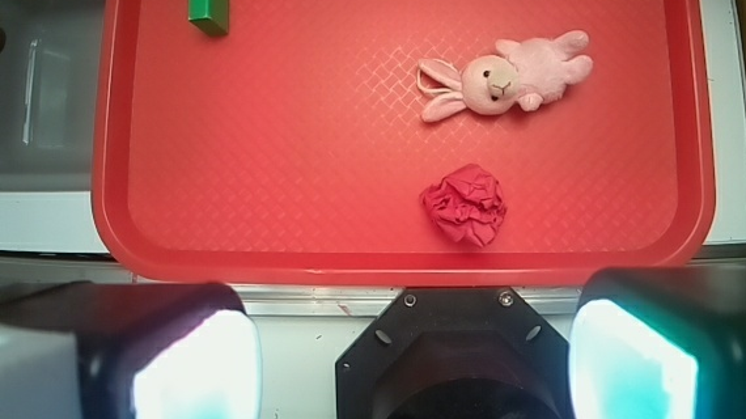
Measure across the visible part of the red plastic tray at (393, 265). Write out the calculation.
Real size: about 41.1 cm
Opposite edges: (101, 67), (704, 67)
Size in pixels = 704 - 101 = 603 px
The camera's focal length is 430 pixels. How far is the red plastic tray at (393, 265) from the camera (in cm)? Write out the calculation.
Distance from the camera = focal length * real size / size in pixels = 430 * 41.1 / 603 = 29.3 cm
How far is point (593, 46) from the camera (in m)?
0.291
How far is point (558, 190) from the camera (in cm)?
28.2
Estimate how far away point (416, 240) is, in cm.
28.3
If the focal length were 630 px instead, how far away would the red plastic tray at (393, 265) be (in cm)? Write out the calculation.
Distance from the camera = focal length * real size / size in pixels = 630 * 41.1 / 603 = 42.9 cm
